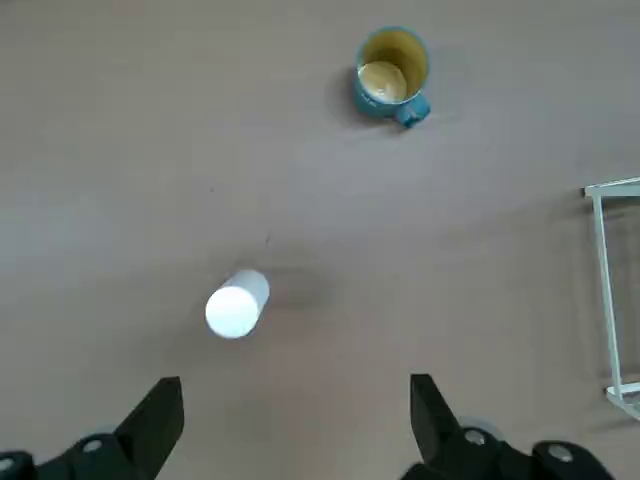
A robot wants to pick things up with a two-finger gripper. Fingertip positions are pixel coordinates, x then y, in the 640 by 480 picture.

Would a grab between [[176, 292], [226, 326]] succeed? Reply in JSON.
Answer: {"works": false, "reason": "finger_hits_object"}

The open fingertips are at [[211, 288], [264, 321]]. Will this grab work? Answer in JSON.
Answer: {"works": true}

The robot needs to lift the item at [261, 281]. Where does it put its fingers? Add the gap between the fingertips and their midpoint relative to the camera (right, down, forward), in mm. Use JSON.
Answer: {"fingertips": [[211, 284], [264, 325]], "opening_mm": 79, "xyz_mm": [-98, 74, 454]}

